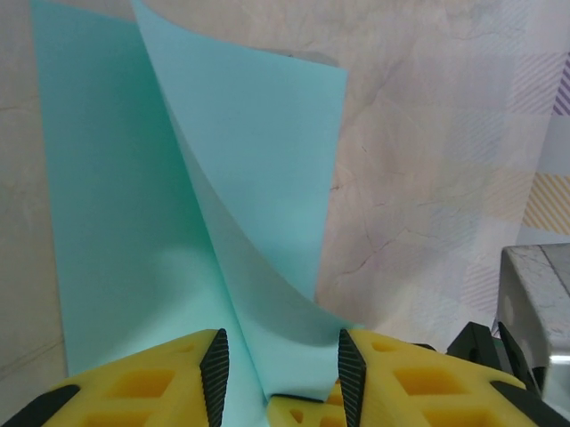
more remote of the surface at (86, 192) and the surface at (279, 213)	The surface at (279, 213)
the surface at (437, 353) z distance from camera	73 millimeters
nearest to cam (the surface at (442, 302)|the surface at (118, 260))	The surface at (118, 260)
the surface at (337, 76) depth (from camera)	130 millimeters
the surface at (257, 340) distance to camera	127 millimeters
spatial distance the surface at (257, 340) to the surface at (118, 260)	61 millimeters
